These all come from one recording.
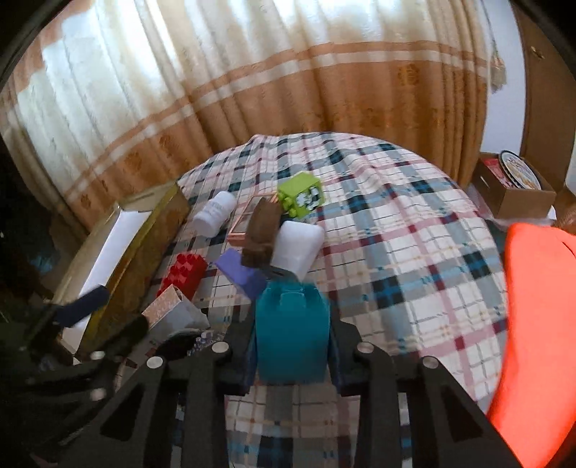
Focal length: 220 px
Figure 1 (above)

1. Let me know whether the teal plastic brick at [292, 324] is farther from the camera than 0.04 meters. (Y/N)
Y
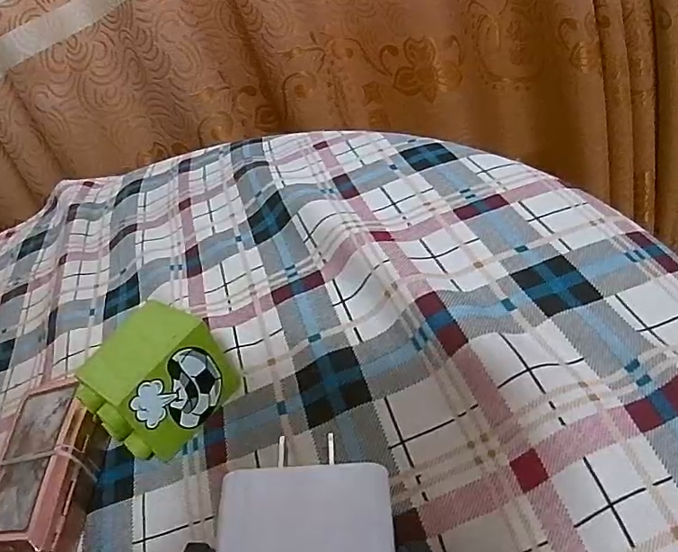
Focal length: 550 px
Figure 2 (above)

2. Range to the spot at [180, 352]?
About 0.161 meters
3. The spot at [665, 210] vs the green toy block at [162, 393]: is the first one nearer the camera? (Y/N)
N
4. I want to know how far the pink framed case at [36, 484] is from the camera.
About 0.149 meters
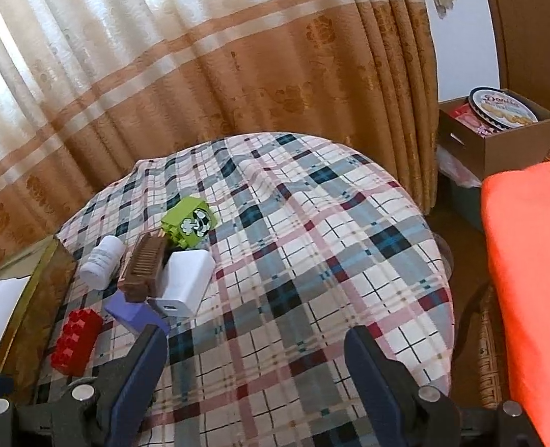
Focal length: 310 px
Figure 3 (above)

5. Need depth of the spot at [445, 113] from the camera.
About 0.801 meters
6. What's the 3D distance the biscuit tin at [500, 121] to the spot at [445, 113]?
About 0.177 meters
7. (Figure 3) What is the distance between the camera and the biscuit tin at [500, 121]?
About 0.698 meters
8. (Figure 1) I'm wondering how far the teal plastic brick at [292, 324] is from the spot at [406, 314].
About 0.091 meters
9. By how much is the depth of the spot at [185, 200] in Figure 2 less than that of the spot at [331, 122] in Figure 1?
0.237 meters
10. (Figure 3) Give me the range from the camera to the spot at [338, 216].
About 0.237 meters
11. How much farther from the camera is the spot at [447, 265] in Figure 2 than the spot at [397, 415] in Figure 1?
0.144 meters
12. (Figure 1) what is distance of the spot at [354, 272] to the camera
About 0.171 meters
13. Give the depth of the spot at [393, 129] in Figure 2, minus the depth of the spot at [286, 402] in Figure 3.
0.497 meters
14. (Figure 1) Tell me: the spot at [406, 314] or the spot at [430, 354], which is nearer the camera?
The spot at [430, 354]
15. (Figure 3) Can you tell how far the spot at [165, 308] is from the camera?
About 0.219 meters
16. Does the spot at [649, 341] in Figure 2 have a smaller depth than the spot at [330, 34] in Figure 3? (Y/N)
Y
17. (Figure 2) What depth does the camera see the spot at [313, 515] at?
About 0.106 meters
